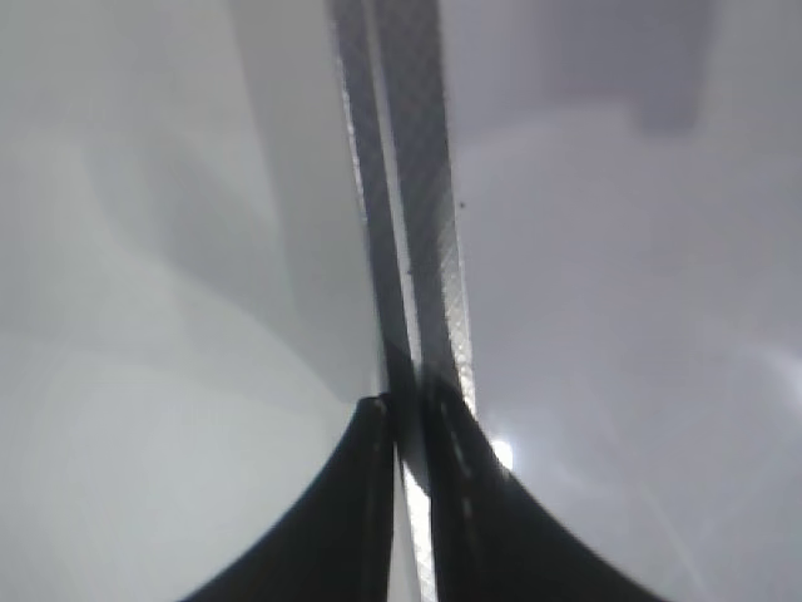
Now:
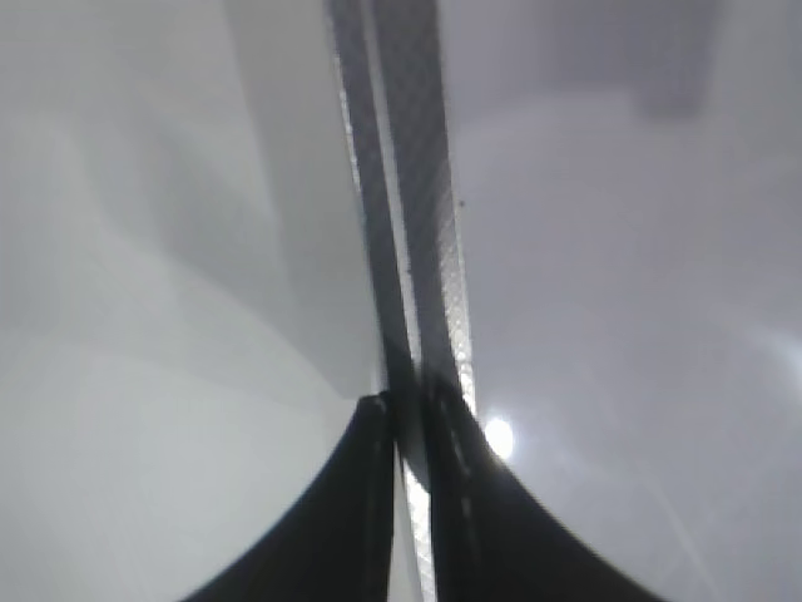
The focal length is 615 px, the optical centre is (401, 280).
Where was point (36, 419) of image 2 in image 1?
[43, 441]
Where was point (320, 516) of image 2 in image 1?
on the gripper
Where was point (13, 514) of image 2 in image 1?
[17, 537]
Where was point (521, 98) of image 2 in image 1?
[522, 130]
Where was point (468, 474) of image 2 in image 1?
on the gripper
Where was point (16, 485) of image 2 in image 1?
[21, 508]
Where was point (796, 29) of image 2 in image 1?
[786, 65]
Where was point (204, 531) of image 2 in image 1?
[207, 554]
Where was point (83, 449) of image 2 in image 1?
[88, 472]
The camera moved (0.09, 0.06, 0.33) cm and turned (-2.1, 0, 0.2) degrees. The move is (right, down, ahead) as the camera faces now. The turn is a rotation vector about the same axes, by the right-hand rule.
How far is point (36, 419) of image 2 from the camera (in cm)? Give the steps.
In image 1: (43, 441)
Lens distortion: small
Corrected for the turn = (43, 441) rotated by (2.1, 0, -0.2) degrees = (47, 418)
Disparity in x = 47 − 36 = 11 px
Pixels from centre = 47 − 401 = -354 px
Depth = (focal length × move right − pixels from centre × move ahead) ÷ disparity = (615 × 0.09 − (-354) × 0.33) ÷ 11 = (55.35 − (-116.82)) ÷ 11 = 172.17 ÷ 11 = 15.7 cm
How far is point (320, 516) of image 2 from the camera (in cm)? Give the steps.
In image 1: it moves with the camera, so can't triangulate
Estimated depth ≈ 7.8 cm
